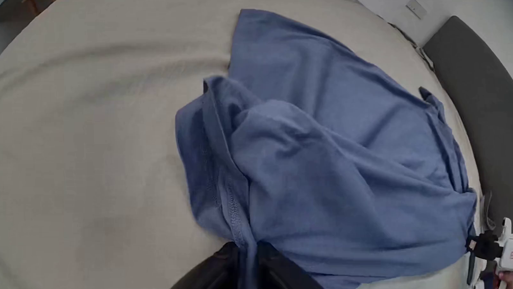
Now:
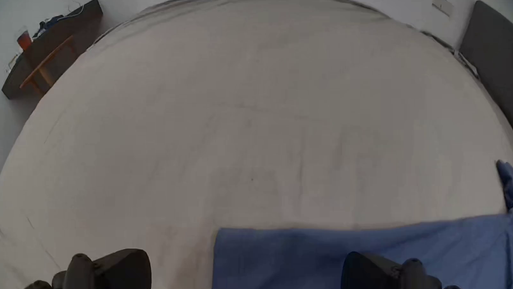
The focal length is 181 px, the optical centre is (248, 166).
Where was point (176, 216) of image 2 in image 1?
[224, 7]
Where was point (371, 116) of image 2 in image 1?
[314, 15]
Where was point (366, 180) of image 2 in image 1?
[307, 22]
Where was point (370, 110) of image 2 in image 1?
[314, 13]
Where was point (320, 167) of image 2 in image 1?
[286, 13]
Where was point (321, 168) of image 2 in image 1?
[286, 13]
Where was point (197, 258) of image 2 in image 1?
[235, 15]
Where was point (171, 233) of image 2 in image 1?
[222, 9]
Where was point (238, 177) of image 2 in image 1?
[252, 6]
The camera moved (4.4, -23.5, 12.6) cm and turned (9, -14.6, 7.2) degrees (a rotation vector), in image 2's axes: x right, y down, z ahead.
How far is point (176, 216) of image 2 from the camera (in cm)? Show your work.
Same point in image 1: (224, 7)
Lens distortion: too large to triangulate
Depth ≈ 11.6 cm
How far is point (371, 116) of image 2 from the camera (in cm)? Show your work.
Same point in image 1: (314, 15)
Lens distortion: too large to triangulate
Depth ≈ 15.2 cm
